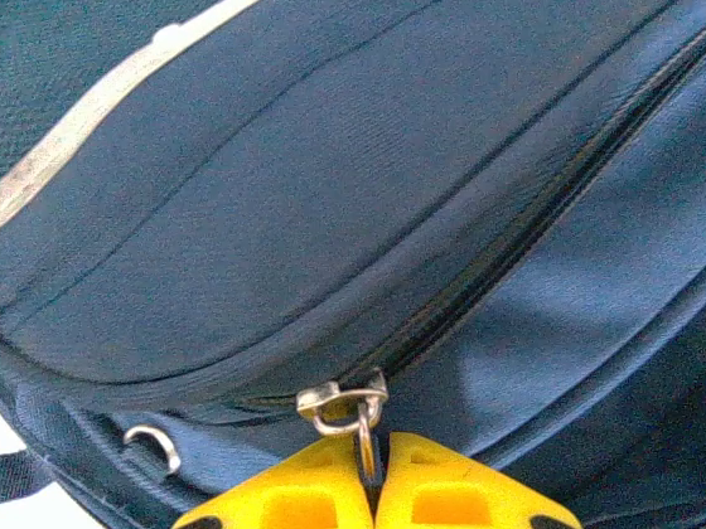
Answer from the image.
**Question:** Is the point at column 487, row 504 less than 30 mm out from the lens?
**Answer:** no

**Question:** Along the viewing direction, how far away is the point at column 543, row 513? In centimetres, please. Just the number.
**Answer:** 6.2

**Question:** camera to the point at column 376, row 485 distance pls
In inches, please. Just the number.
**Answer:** 2.8

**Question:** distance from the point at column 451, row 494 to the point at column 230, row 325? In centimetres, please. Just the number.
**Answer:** 6.5

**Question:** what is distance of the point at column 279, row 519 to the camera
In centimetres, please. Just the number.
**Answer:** 7.0

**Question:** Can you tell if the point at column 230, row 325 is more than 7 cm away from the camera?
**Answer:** yes

